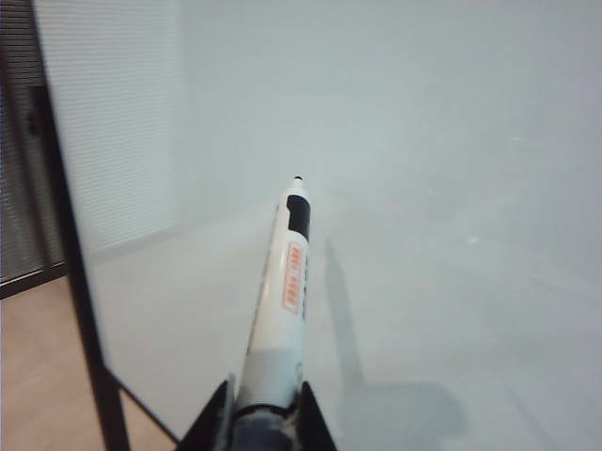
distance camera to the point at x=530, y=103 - 18.5 cm
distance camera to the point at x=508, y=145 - 19.6 cm
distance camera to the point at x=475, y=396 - 25.2 cm
